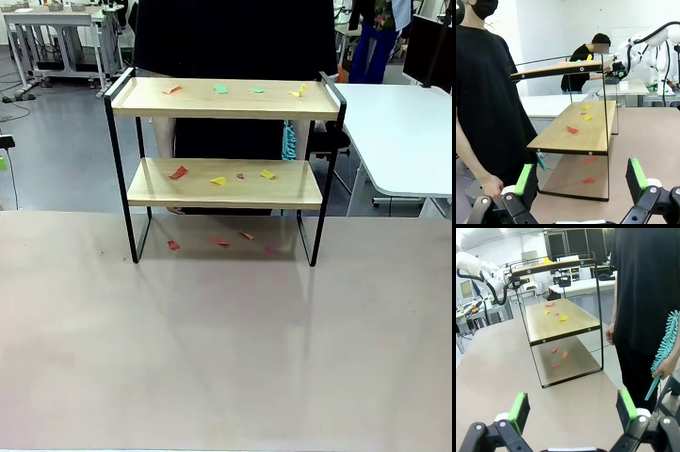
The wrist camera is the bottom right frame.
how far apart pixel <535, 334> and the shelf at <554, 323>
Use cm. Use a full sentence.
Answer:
Pixel <535, 334> and the shelf at <554, 323> are 8.2 cm apart.
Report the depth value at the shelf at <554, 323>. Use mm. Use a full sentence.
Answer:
The depth of the shelf at <554, 323> is 529 mm.
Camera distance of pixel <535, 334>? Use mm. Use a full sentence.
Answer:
The z-distance from the camera to pixel <535, 334> is 472 mm.
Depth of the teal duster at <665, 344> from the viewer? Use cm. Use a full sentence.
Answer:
From where the picture was taken, the teal duster at <665, 344> is about 58.8 cm away.
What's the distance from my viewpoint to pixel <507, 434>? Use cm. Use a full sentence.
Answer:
Pixel <507, 434> has a depth from the camera of 8.7 cm.
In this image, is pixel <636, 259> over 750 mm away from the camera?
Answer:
nope
